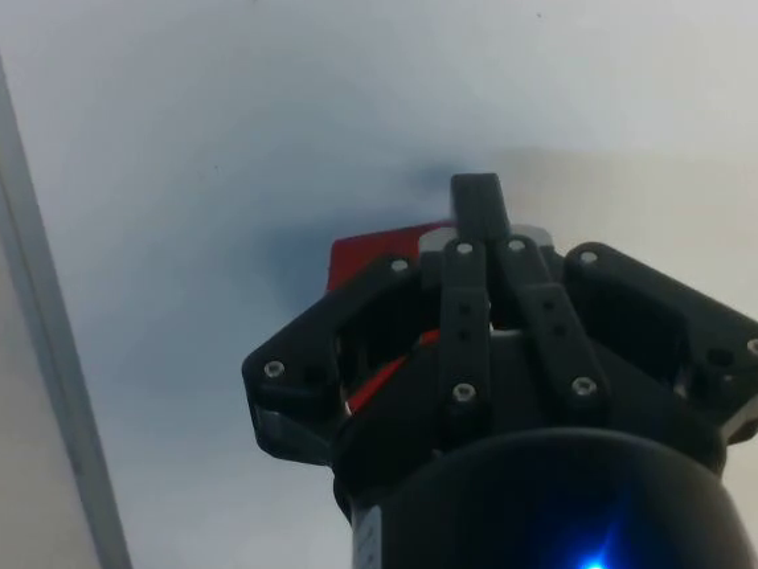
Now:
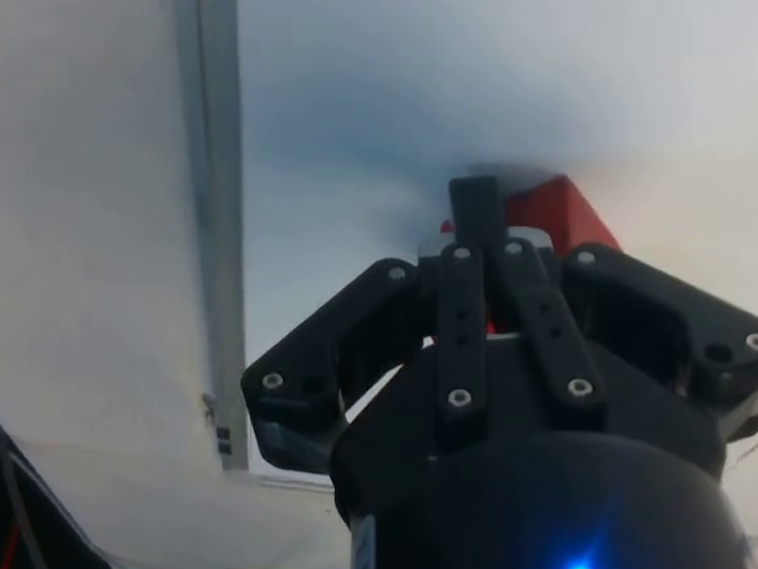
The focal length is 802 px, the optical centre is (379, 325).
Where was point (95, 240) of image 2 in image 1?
[5, 493]
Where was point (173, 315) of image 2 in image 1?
[76, 553]
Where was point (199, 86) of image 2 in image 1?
[63, 372]
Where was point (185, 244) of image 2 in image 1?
[75, 489]
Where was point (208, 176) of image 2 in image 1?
[81, 434]
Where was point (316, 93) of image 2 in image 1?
[145, 368]
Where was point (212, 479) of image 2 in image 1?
out of view
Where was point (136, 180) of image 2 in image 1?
[30, 443]
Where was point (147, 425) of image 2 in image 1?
out of view
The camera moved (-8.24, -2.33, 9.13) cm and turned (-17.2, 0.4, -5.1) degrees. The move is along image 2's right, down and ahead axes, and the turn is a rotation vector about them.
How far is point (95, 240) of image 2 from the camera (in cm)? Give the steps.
Same point in image 1: (5, 493)
Lens distortion: small
Without the rotation = (5, 493) rotated by (17.2, -0.4, 5.1) degrees = (0, 216)
Disparity in x = 0 − 95 = -95 px
Pixels from centre = 0 − 379 = -379 px
Depth = (focal length × move right − pixels from centre × move ahead) / disparity = (802 × (-8.24) − (-379) × 9.13) / (-95) = (-6608.48 − (-3460.27)) / (-95) = -3148.21 / (-95) = 33.1 cm
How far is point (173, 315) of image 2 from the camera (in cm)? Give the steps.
Same point in image 1: (76, 553)
Lens distortion: small
Without the rotation = (76, 553) rotated by (17.2, -0.4, 5.1) degrees = (72, 280)
Disparity in x = 72 − 173 = -101 px
Pixels from centre = 72 − 379 = -307 px
Depth = (focal length × move right − pixels from centre × move ahead) / disparity = (802 × (-8.24) − (-307) × 9.13) / (-101) = (-6608.48 − (-2802.91)) / (-101) = -3805.57 / (-101) = 37.7 cm
